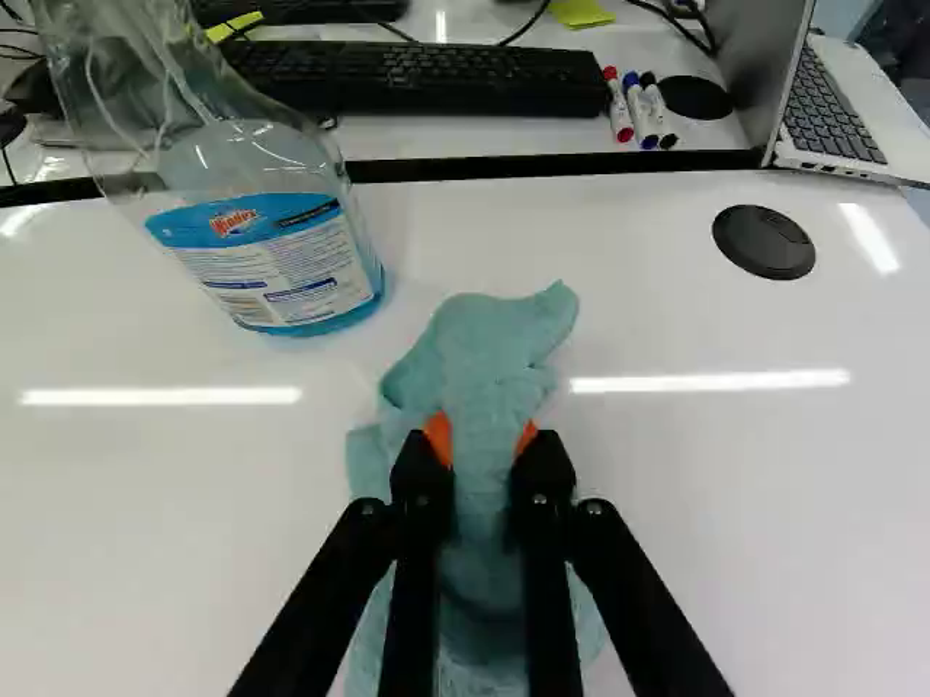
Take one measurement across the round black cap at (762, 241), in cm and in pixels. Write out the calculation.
True span ~ 9.1 cm
Endpoints: (715, 218), (812, 266)
Apparent span = sqrt((812 - 715)**2 + (266 - 218)**2) = 108 px
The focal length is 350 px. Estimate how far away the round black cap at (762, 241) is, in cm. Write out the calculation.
Distance from the camera = focal length * true span / apparent span = 350 * 9.1 / 108 = 29.5 cm
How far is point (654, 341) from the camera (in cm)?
26.6
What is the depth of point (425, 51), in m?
0.386
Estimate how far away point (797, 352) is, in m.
0.263
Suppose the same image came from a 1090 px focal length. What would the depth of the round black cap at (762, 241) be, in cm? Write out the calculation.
Distance from the camera = focal length * true span / apparent span = 1090 * 9.1 / 108 = 91.8 cm
